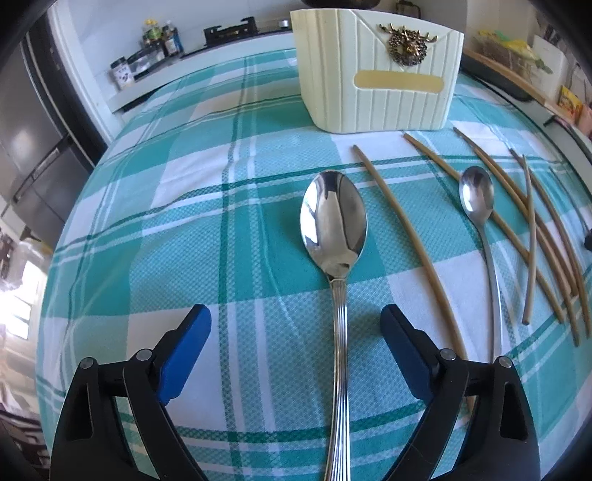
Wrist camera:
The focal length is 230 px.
the large steel spoon at (335, 226) distance from the cream ribbed utensil holder at (377, 74): 0.14 meters
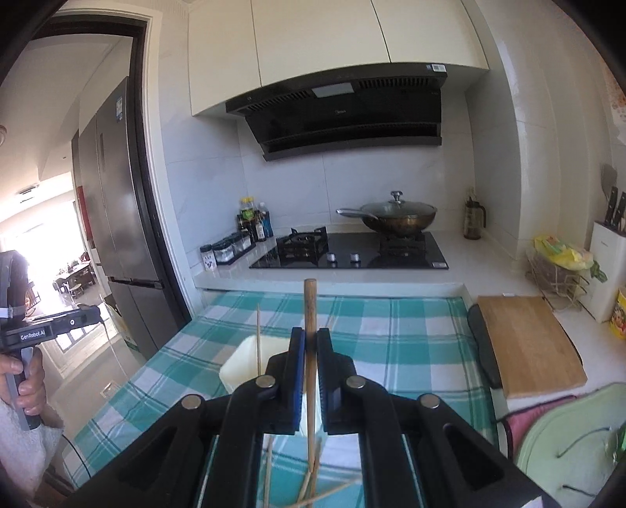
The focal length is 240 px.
the surface at (393, 222) distance from the holder at (243, 364): 0.65 meters
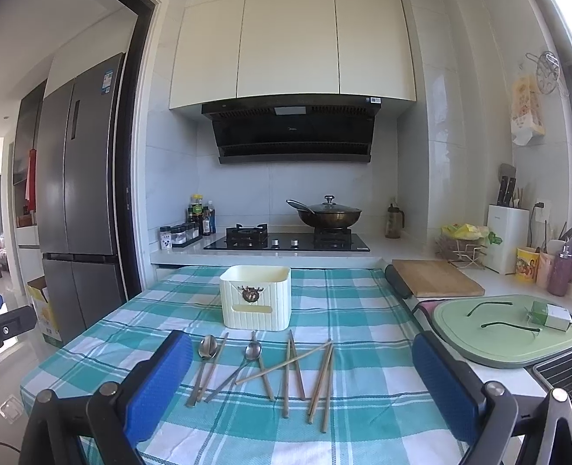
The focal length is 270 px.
the black range hood at (295, 132) distance from the wooden cutting board at (436, 278): 1.04 meters
